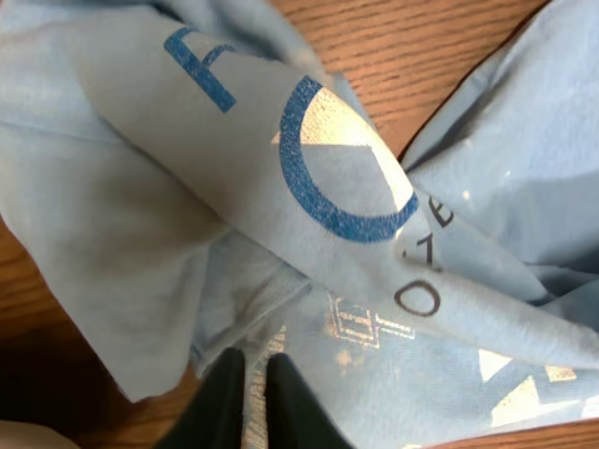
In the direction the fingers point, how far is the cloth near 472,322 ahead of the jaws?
~3.6 centimetres
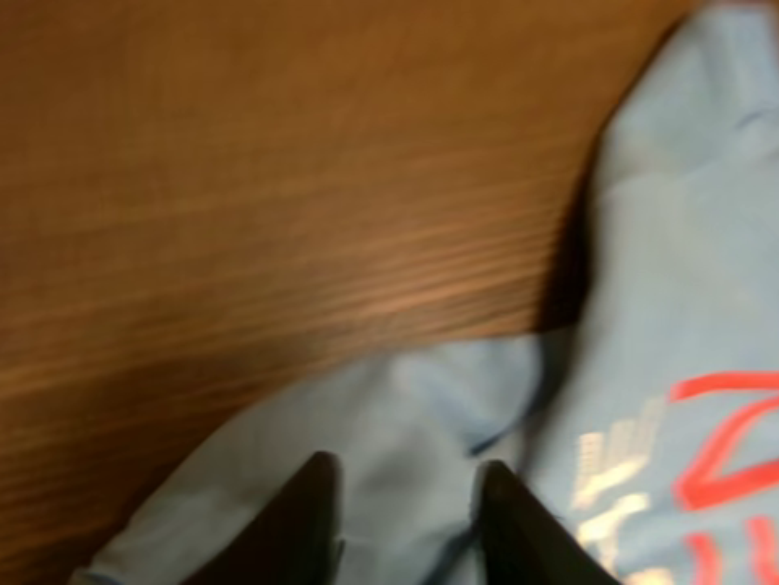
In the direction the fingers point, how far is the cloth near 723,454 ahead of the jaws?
~5.5 centimetres
